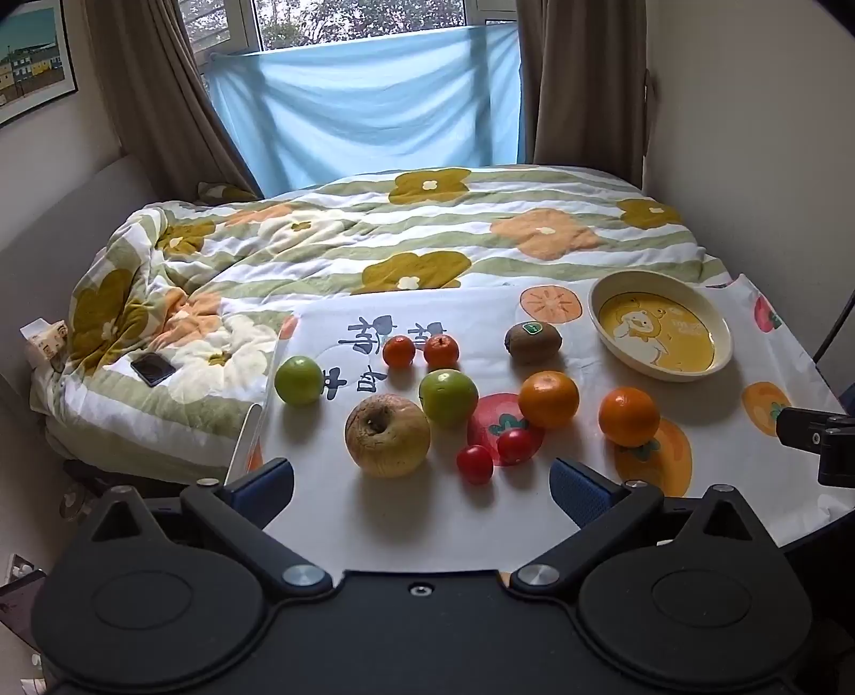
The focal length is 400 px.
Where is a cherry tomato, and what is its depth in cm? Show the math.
Pixel: (473, 459)
Edges: (472, 445), (477, 484)
Span in pixels = sqrt((477 - 472)^2 + (484 - 445)^2) = 39 px
Physical span ≈ 3.4 cm
Depth = focal length * physical span / span in pixels = 400 * 3.4 / 39 = 34.9 cm
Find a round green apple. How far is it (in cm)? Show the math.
Pixel: (447, 392)
Edges: (441, 369), (457, 424)
Span in pixels = sqrt((457 - 441)^2 + (424 - 369)^2) = 57 px
Physical span ≈ 5.3 cm
Depth = focal length * physical span / span in pixels = 400 * 5.3 / 57 = 37.2 cm
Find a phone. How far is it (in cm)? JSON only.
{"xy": [153, 368], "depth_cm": 78.8}
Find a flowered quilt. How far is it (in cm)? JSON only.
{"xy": [197, 285], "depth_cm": 100.7}
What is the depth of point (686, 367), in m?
0.394
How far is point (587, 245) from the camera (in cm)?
93.6
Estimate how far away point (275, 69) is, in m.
1.217
